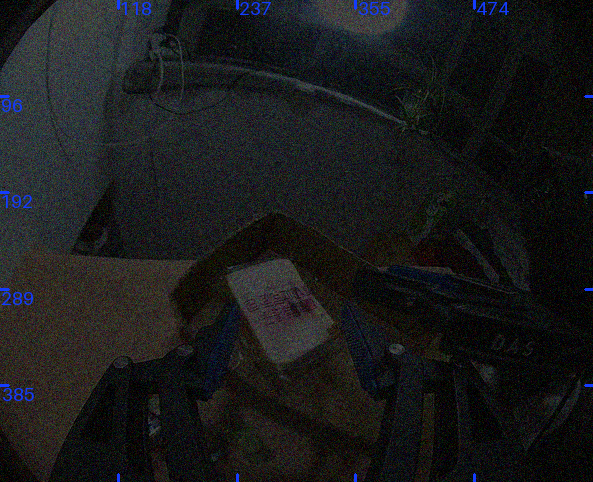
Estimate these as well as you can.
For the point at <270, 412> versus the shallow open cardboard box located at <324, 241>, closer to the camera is the point at <270, 412>.
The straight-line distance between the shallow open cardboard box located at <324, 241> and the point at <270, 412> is 0.191 metres.
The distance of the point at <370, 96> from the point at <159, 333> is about 1.529 metres.
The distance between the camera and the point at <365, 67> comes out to 0.994 metres.
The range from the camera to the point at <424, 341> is 0.238 metres.
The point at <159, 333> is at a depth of 0.183 metres.
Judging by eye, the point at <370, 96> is 1.143 metres from the camera.
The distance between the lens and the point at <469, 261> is 0.657 metres.
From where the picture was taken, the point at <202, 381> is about 0.061 metres away.
